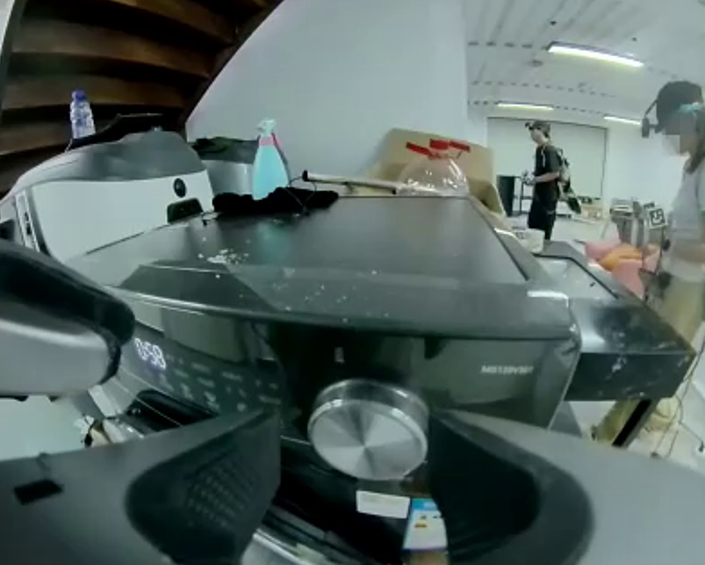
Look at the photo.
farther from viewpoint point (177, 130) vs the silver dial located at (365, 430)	Point (177, 130).
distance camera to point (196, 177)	734mm.
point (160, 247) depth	298mm.
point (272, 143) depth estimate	529mm.
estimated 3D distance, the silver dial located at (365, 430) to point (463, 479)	53mm.
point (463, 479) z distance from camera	82mm.
